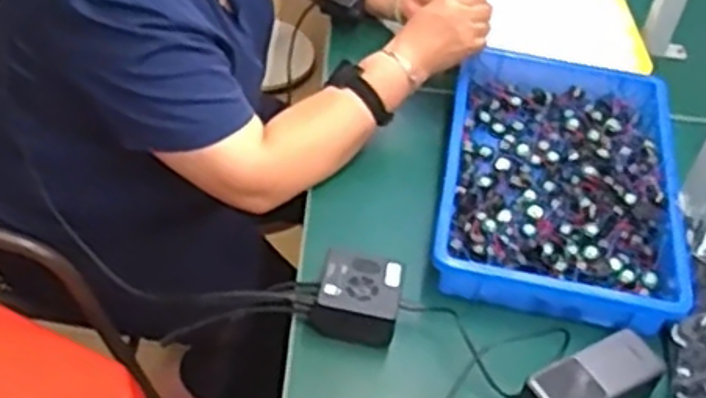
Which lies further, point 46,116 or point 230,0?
point 230,0

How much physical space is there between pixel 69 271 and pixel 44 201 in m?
0.133

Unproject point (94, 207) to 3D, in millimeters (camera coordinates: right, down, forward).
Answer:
(-302, 10, 1030)

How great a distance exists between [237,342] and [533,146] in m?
0.454

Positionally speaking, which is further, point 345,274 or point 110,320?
point 110,320

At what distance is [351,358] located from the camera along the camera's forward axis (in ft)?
2.763

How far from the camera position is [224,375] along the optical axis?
1.163 metres

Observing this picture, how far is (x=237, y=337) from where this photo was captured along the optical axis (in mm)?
1165

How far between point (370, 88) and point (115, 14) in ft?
0.940

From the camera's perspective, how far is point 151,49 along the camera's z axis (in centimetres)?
87.4

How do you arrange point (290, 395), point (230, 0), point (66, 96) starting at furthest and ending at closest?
point (230, 0) → point (66, 96) → point (290, 395)

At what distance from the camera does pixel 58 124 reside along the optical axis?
984mm

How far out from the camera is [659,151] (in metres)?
0.976

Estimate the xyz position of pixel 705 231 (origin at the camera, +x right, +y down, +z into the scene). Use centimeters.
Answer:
(34.5, 3.2, 89.2)

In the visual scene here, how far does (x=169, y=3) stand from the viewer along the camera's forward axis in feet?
2.904

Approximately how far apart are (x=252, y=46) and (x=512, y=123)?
333 millimetres

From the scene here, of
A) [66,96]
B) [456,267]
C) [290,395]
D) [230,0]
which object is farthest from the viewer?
[230,0]

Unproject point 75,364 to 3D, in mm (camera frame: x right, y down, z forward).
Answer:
(-342, 204, 1084)

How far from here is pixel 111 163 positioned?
1.007 m

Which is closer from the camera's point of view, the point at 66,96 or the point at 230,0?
the point at 66,96

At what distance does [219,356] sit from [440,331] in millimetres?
425

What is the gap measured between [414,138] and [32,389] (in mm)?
552

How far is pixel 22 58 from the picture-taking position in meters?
0.934
